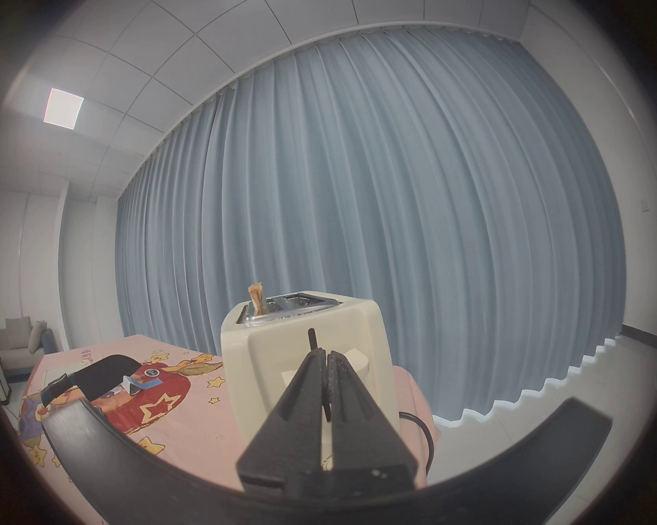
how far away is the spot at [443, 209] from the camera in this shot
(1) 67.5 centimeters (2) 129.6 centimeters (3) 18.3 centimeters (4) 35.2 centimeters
1
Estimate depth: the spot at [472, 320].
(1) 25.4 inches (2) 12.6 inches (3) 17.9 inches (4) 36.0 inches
1
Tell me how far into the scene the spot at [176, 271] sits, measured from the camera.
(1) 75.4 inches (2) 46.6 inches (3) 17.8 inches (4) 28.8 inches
2
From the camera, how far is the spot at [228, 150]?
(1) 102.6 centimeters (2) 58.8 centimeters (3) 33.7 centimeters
1
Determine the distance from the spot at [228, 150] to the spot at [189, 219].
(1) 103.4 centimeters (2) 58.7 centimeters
2
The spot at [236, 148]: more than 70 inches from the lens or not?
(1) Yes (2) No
2
